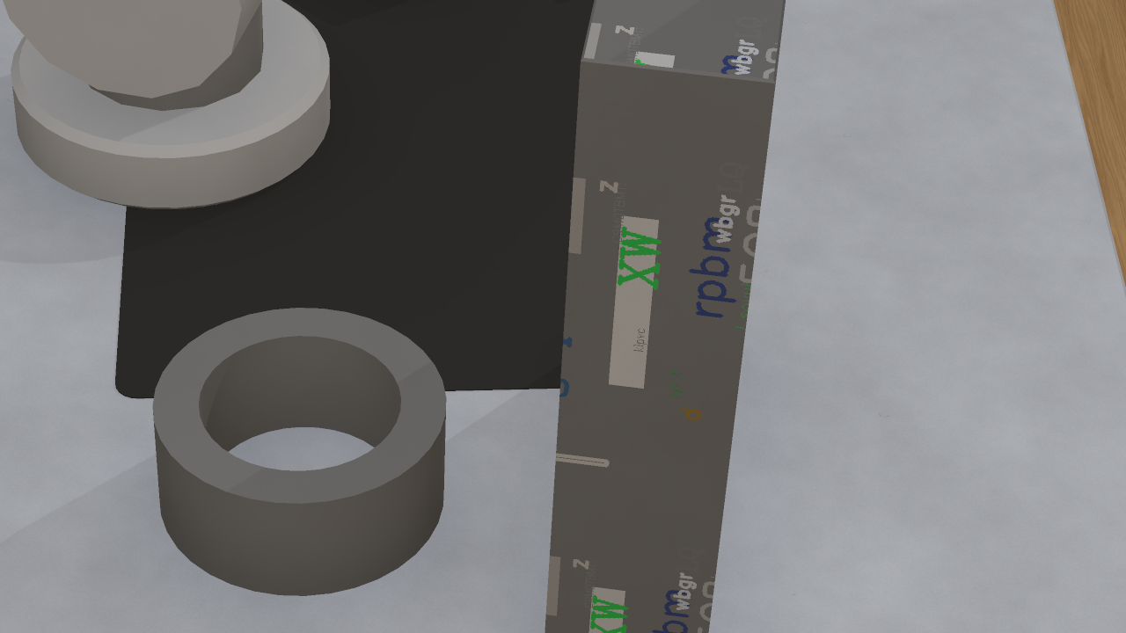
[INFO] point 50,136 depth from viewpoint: 112.7cm
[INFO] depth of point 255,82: 115.3cm
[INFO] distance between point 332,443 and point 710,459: 23.3cm
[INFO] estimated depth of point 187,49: 108.6cm
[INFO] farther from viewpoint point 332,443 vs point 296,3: point 296,3
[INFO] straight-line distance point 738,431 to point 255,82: 27.9cm
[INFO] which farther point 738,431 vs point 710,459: point 738,431
